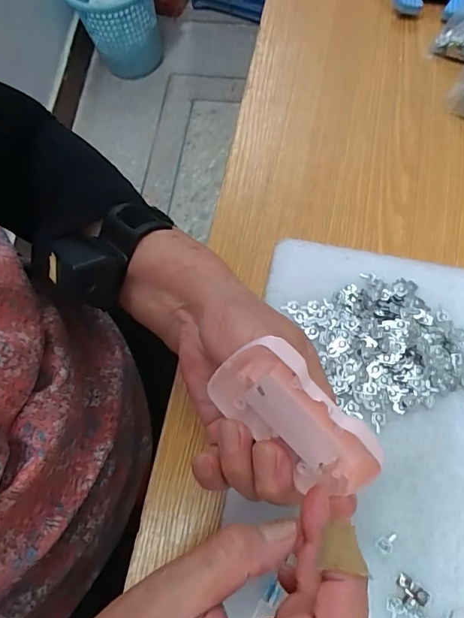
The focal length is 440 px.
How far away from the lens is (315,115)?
41.1 cm

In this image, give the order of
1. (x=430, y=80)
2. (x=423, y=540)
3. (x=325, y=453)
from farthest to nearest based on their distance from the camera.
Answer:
(x=430, y=80), (x=423, y=540), (x=325, y=453)

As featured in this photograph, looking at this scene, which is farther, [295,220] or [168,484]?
[295,220]

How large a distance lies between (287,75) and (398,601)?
443 mm

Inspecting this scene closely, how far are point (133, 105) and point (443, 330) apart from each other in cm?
147.0

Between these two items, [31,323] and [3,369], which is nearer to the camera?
[3,369]

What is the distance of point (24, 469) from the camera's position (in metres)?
0.278

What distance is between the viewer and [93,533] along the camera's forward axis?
1.167 feet

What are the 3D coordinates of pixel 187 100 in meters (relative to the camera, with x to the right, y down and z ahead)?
(-0.135, -0.648, 1.475)

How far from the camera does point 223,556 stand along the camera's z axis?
16.7 centimetres

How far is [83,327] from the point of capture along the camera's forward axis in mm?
396

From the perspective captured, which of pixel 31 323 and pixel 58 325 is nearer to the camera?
pixel 31 323

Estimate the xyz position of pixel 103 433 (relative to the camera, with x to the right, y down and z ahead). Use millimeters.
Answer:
(-104, 102, 353)

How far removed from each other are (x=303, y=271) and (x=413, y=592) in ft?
0.761

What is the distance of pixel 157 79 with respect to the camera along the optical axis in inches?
63.25

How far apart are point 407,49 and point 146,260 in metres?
0.332

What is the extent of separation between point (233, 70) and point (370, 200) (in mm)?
1386

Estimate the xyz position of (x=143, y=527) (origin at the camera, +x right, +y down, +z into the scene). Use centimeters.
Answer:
(-6.1, 15.1, 29.0)

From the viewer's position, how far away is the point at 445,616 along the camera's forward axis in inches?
9.65

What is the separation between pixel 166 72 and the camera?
162.4 cm

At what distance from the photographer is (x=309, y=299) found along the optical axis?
329 mm

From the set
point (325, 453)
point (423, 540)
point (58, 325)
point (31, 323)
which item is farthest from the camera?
point (58, 325)

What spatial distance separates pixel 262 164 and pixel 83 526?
1.101ft
